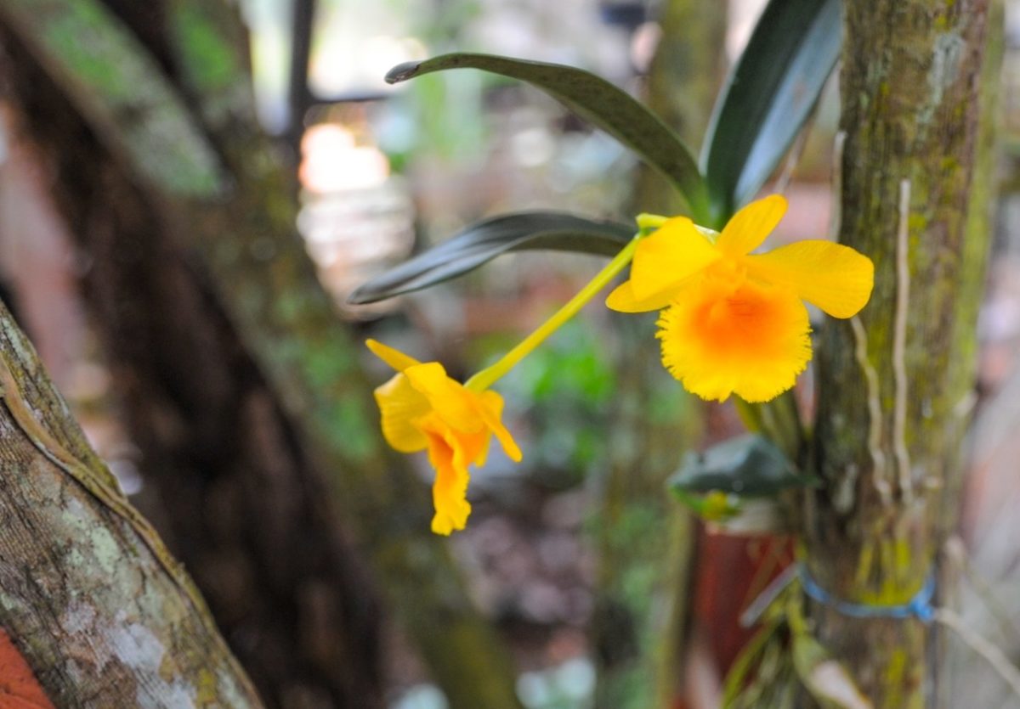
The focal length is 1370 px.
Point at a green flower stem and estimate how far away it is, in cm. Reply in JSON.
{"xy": [556, 319], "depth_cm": 27.6}
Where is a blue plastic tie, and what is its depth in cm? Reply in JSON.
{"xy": [870, 610], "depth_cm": 34.1}
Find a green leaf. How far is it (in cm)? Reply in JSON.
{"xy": [591, 108], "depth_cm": 29.5}
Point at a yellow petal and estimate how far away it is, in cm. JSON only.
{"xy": [734, 340], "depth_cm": 24.9}
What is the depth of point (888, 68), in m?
0.284
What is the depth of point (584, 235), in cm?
30.6
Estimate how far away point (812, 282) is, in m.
0.244
